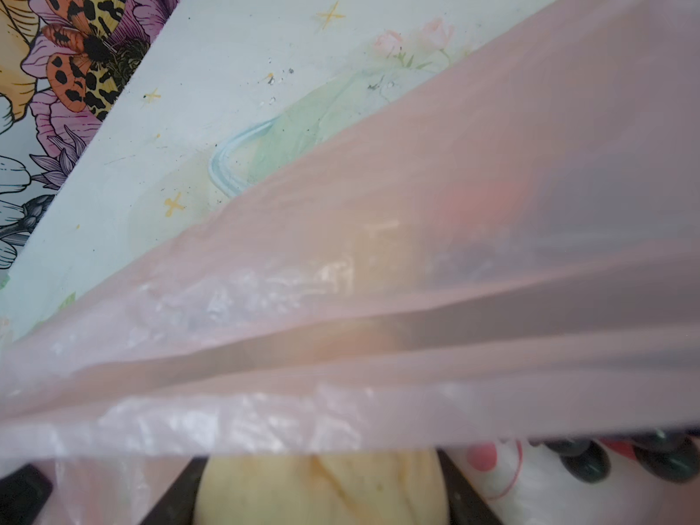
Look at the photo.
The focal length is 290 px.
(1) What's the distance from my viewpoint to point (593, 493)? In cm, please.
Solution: 15.3 centimeters
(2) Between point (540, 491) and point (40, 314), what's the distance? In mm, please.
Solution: 401 millimeters
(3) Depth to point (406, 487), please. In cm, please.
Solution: 7.1 centimeters
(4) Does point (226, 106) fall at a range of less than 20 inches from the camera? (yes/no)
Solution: yes
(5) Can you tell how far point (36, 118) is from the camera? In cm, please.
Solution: 30.1 centimeters
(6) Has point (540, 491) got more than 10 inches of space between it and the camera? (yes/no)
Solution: no
